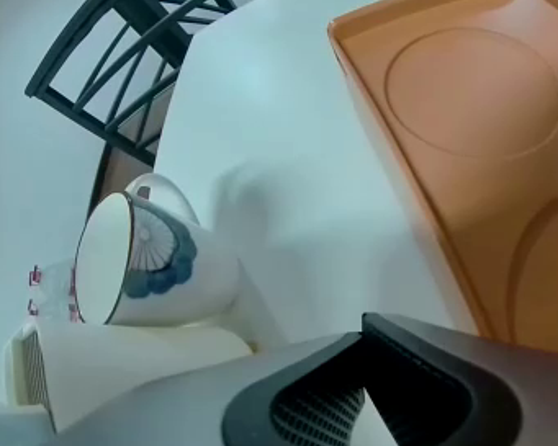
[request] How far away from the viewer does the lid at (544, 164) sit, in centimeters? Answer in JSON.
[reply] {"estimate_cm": 5.2}
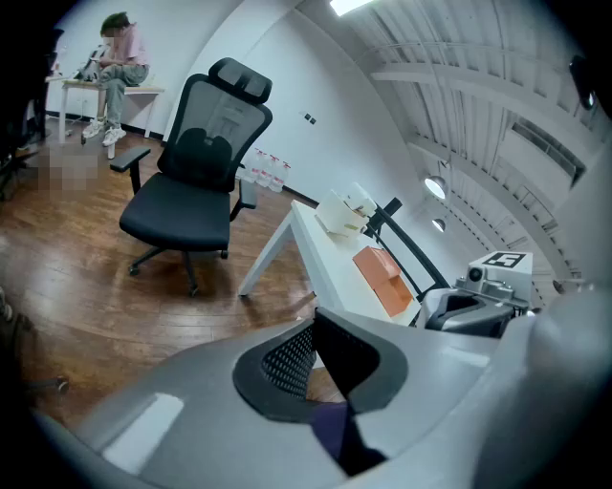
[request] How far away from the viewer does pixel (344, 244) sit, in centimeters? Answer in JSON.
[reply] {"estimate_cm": 60.4}
